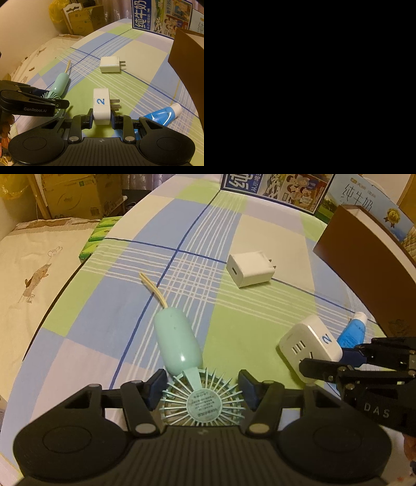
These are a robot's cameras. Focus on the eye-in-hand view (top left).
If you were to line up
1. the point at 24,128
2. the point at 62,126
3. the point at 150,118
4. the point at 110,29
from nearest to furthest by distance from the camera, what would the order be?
the point at 62,126, the point at 150,118, the point at 24,128, the point at 110,29

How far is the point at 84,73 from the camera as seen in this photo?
259 millimetres

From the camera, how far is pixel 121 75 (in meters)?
0.236

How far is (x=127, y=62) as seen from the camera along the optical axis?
259 millimetres

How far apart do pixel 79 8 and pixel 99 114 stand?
1.554 m

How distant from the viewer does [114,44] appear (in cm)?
32.2

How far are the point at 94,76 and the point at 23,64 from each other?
139.9 centimetres

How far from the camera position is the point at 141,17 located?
0.318 m

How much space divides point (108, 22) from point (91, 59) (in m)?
1.638

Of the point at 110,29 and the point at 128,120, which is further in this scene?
the point at 110,29

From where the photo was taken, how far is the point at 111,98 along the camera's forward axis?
203 millimetres

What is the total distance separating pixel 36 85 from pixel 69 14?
1.165m

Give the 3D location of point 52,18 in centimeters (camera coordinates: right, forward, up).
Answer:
(-73.6, 101.1, 105.1)

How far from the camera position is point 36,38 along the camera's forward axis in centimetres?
108.3

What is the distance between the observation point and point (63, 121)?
8.1 centimetres

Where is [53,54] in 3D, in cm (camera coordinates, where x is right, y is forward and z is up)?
(-53.6, 92.8, 38.1)

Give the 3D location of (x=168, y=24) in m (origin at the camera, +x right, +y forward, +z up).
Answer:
(0.291, 0.266, 0.281)

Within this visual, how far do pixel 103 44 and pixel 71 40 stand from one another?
0.909m

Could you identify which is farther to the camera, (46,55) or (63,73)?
(46,55)

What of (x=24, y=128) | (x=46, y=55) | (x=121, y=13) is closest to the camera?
(x=24, y=128)

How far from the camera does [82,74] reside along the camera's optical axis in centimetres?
25.9

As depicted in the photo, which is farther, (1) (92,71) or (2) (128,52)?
(2) (128,52)

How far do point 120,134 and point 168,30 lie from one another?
457 millimetres
